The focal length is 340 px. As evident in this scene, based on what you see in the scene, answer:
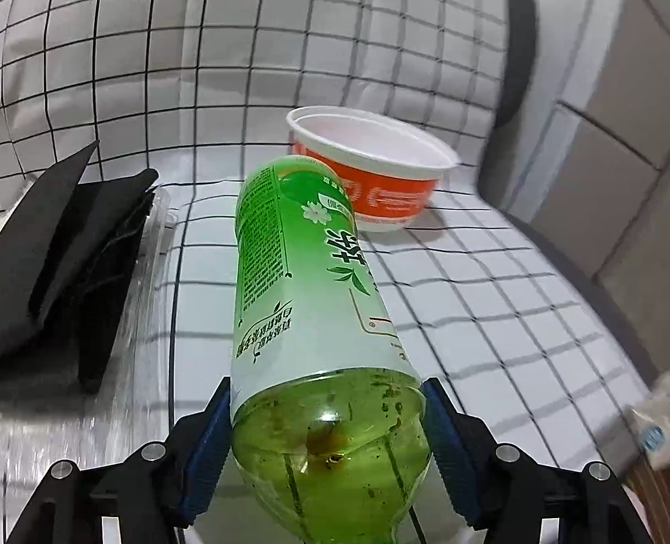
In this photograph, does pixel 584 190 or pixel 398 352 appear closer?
pixel 398 352

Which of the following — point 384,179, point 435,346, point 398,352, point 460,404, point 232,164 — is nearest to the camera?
point 398,352

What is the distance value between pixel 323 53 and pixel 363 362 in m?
0.287

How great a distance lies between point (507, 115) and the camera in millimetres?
353

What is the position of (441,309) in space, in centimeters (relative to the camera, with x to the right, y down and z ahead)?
(7.0, 2.4, 21.6)

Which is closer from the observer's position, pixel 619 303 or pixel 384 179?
pixel 384 179

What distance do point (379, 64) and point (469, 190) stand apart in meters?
0.193

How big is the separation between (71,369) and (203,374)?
6.2 cm

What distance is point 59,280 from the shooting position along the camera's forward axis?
94 millimetres

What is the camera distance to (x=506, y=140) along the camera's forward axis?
496mm

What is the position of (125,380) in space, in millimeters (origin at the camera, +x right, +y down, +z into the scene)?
(-95, 48, 127)

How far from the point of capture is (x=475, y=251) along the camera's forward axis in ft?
0.942

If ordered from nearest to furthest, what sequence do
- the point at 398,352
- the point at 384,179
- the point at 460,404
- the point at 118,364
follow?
the point at 398,352 < the point at 118,364 < the point at 460,404 < the point at 384,179

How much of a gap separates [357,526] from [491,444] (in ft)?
0.140

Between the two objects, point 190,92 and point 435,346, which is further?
point 190,92

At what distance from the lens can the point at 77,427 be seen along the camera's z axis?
10.4 centimetres

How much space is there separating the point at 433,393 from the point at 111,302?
0.470 ft

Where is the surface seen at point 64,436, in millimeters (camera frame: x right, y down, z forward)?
(-118, 68, 99)

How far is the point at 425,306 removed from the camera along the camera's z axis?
21.6 centimetres

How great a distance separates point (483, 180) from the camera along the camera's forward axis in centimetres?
55.6

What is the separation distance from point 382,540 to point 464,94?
391mm

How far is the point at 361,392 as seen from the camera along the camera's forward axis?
8.8 cm

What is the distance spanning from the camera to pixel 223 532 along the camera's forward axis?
0.092 m
